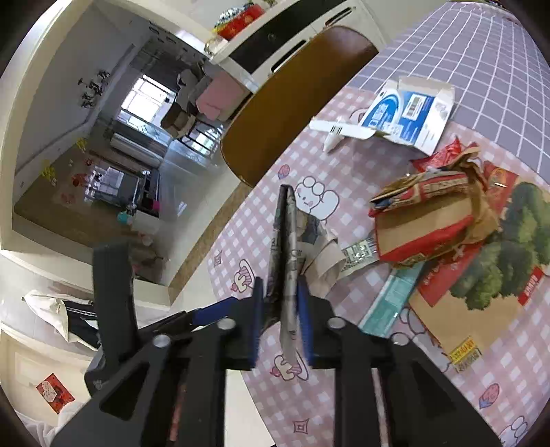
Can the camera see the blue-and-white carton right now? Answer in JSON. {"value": true}
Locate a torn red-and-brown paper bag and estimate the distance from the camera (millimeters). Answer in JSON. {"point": [429, 214], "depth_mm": 136}
